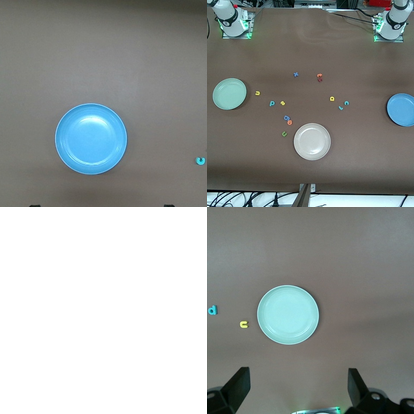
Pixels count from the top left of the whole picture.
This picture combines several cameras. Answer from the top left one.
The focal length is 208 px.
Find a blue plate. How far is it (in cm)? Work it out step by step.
Position in the image: (91, 138)
Endpoints: (55, 139), (127, 139)
Apparent size = 127 - 55 = 72 px
Actual size: about 19.8 cm
Depth = focal length * actual size / apparent size = 208 * 19.8 / 72 = 57.2 cm
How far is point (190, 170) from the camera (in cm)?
61.9
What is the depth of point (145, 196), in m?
0.616
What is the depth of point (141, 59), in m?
0.595
